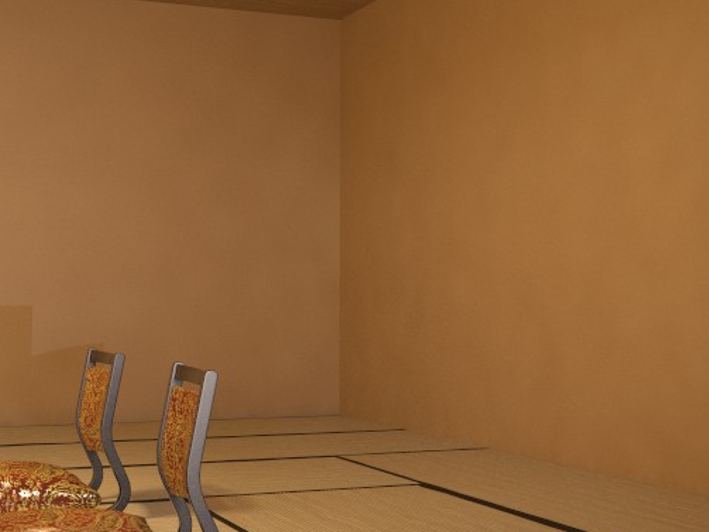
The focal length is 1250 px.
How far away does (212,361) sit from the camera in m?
7.58

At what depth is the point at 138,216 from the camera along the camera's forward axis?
293 inches

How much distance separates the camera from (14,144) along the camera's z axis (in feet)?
23.5

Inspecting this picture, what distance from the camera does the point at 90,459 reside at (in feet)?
14.6

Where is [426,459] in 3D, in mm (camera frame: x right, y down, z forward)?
(328, 881, 5669)

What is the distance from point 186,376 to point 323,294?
455 centimetres

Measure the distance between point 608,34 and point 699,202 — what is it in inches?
37.5

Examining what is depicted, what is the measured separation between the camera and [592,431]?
5.28 meters

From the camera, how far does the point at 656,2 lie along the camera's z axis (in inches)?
194

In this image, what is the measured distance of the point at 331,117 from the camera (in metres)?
7.93

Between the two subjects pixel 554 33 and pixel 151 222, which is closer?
pixel 554 33

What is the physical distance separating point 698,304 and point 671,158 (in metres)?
0.58

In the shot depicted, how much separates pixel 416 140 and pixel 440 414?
1514 mm

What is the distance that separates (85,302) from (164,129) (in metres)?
1.14

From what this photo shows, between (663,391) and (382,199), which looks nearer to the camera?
(663,391)

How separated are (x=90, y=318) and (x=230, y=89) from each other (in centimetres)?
163

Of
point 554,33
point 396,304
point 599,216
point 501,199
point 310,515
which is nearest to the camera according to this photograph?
point 310,515

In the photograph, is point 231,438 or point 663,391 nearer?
point 663,391

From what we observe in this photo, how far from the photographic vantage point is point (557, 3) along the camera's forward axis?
5.60 meters

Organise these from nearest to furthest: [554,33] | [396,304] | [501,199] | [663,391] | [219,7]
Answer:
[663,391] → [554,33] → [501,199] → [396,304] → [219,7]

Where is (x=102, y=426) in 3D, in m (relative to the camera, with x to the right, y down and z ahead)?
(-0.82, 0.52, 4.02)

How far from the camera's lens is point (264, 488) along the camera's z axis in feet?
15.5

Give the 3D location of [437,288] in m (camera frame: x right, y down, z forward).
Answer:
(0.44, 0.12, 6.65)
